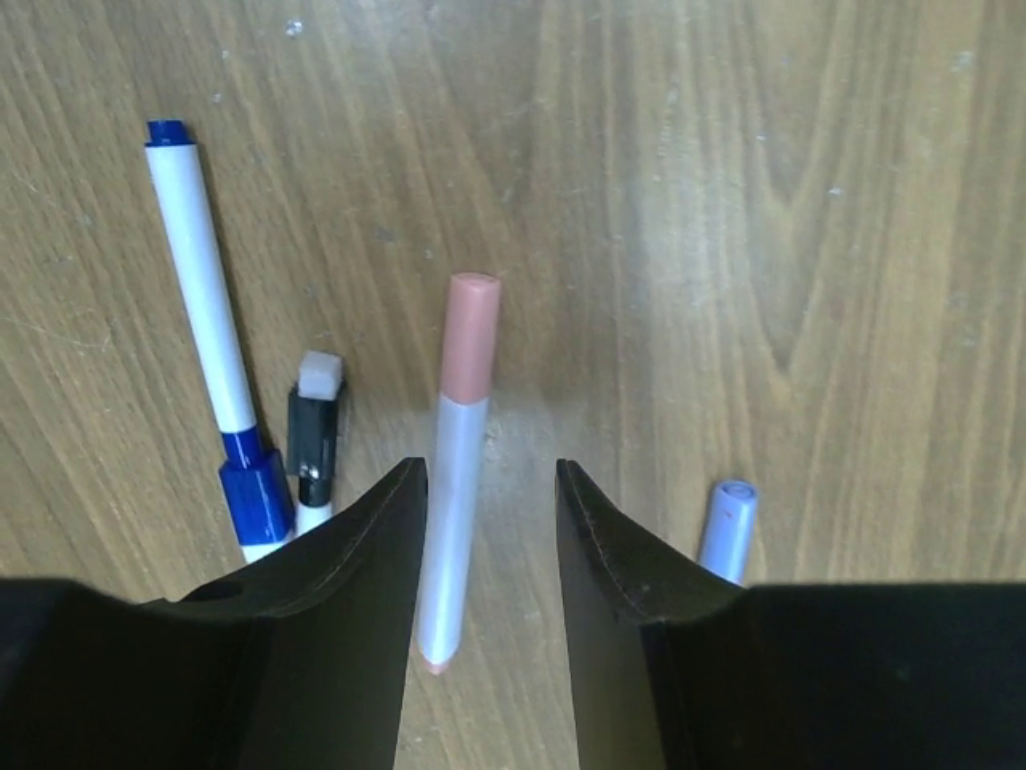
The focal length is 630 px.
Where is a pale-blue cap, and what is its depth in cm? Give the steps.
Position in the image: (731, 526)
Edges: (704, 525), (750, 534)
Span in the image = √((750 − 704)² + (534 − 525)²) = 47 px
True span ≈ 1.3 cm
Depth = focal length × true span ÷ span in the image = 630 × 1.3 ÷ 47 = 17.4 cm
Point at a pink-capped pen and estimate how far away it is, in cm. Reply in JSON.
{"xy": [462, 451], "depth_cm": 16.3}
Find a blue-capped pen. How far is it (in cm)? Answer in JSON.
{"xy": [206, 305], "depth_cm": 14.4}
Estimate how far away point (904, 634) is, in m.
0.032
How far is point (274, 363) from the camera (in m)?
0.160
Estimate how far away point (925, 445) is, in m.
0.185
